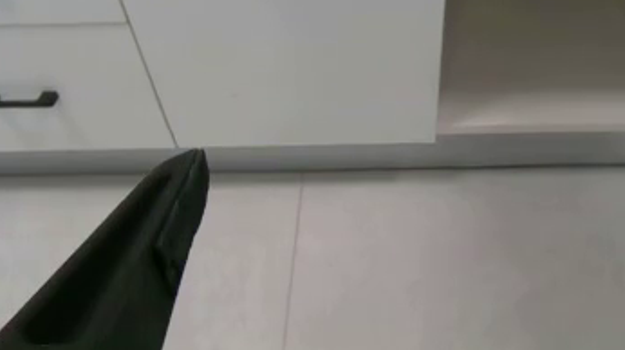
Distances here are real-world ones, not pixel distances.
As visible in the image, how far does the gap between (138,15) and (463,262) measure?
543 mm

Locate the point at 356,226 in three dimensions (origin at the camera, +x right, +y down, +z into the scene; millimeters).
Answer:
(72, 80, 907)

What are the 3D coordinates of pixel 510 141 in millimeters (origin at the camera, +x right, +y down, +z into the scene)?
(322, -55, 920)

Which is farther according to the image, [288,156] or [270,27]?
[288,156]

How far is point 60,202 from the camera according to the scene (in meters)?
1.002

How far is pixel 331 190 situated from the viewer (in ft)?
3.145

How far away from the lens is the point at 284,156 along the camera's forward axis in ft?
3.198

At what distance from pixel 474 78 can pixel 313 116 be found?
28.5 centimetres

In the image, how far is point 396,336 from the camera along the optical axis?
77.7 cm

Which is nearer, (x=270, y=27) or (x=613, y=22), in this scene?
(x=270, y=27)

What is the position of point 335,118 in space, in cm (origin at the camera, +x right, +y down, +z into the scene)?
(3.6, -8.1, 84.8)

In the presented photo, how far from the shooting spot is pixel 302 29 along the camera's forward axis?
0.746 m

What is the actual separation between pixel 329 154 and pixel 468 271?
29.6 centimetres

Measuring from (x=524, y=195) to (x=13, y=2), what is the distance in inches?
29.36

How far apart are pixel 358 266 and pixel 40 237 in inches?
19.35

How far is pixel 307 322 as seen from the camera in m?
0.808

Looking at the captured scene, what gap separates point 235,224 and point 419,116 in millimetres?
331

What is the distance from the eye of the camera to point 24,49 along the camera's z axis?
798 mm

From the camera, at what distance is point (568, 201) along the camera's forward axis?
0.892 m

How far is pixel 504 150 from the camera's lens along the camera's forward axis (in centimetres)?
93.6
